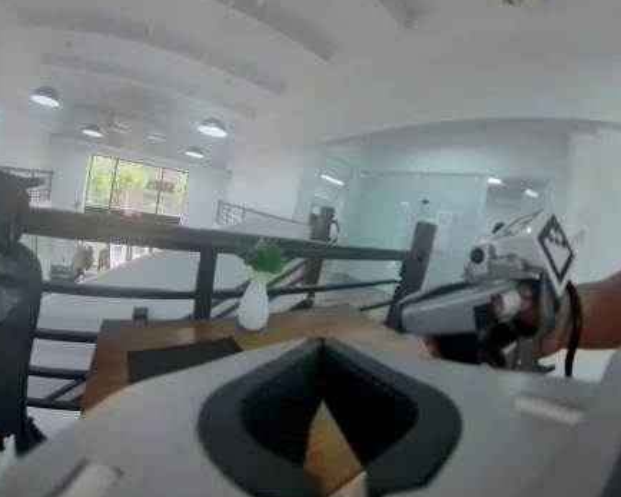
### I want to know how far the spot at column 348, row 235 is from the camera. No need to be exact.
482cm or so.

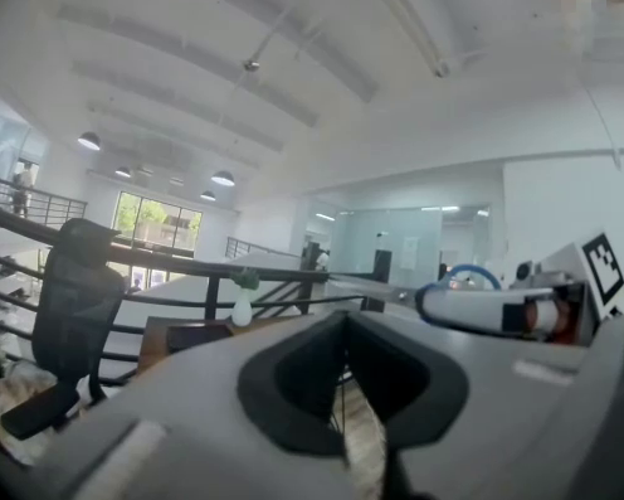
### I want to know how far the spot at column 296, row 239 is from the camera. No need to be exact.
420cm or so.

